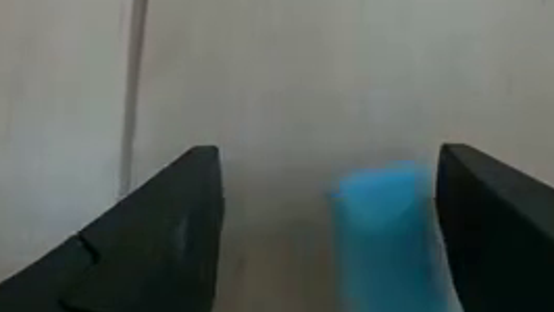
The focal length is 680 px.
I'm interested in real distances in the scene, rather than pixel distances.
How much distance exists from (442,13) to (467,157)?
0.090 feet

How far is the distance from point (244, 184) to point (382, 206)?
0.072ft

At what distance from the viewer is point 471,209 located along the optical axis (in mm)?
101

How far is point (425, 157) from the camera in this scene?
11.4 cm

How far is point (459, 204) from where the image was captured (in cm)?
10.7

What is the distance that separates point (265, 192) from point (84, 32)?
4.0cm

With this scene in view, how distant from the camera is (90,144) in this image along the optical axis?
0.361 feet

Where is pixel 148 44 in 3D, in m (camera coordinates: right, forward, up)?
(-0.021, 0.112, 0.019)

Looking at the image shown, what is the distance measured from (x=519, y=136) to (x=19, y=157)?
0.082 m

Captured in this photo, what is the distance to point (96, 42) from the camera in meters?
0.111

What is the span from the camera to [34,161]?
109 millimetres

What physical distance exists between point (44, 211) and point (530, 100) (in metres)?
0.082

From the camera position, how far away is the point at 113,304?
6.3 cm

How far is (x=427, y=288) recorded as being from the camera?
0.349 ft

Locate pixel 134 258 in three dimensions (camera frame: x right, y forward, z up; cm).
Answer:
(-1.5, 7.1, -1.0)

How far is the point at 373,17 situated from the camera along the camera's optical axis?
0.116 metres

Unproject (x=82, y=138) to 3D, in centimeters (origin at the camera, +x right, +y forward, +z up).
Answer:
(-3.1, 11.0, 0.3)

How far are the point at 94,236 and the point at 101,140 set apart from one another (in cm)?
3.7
